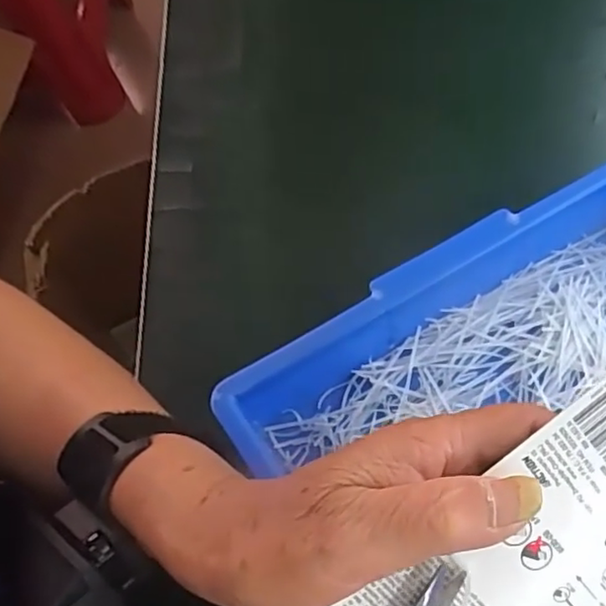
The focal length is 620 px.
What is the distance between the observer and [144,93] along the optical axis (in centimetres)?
166.9

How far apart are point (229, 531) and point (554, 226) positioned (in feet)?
0.809

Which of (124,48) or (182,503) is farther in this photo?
(124,48)

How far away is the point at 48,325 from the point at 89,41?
1263 mm

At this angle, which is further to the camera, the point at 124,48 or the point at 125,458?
the point at 124,48

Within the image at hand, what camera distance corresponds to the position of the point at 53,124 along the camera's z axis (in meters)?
1.583

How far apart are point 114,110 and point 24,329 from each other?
130.7 centimetres

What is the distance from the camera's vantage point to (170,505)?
23.6cm

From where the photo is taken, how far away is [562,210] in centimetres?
33.7

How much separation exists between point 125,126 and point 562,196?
4.523 ft

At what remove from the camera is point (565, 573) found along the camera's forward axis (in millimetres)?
190

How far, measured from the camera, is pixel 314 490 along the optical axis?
19.7 centimetres

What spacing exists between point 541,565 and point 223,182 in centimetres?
32.7

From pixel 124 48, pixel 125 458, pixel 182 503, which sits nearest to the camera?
pixel 182 503

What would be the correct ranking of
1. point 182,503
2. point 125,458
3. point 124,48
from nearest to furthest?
1. point 182,503
2. point 125,458
3. point 124,48

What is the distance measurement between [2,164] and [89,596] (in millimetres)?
1517

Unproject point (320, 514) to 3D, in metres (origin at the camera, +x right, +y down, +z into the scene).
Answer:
(0.006, 0.067, 0.189)

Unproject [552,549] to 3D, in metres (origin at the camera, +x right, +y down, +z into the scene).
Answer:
(0.086, 0.085, 0.190)

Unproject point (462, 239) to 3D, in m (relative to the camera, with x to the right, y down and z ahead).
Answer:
(0.087, -0.032, 0.331)

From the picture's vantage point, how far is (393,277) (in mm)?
328

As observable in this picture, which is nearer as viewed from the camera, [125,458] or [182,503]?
[182,503]

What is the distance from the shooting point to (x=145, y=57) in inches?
65.33

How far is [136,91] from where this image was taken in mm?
1659
